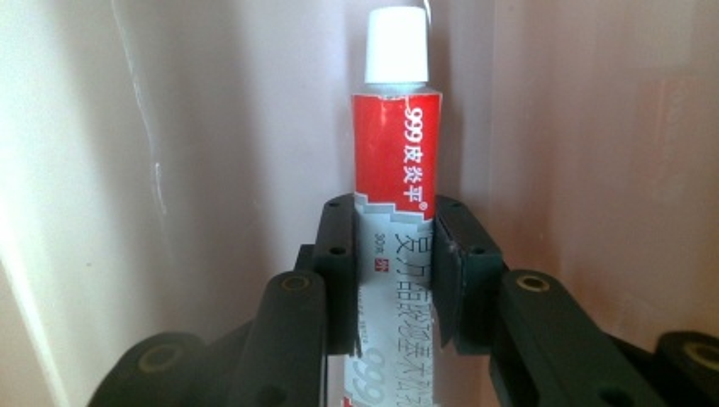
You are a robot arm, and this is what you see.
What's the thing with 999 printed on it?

A tube of 999 ointment

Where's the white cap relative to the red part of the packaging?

The white cap is directly above the red part in the image.

Estimate how far from the lens the white cap at (395, 46) is. Measure in cm.

7.4 centimeters.

Q: distance between the surface at (97, 124) and the white cap at (395, 46) in cm?

8.3 centimeters.

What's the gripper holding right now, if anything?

It's holding a red and white tube between its black jaws.

Taking depth into account, what's the distance between the surface at (606, 158) and the surface at (277, 111) in cm?

9.9 centimeters.

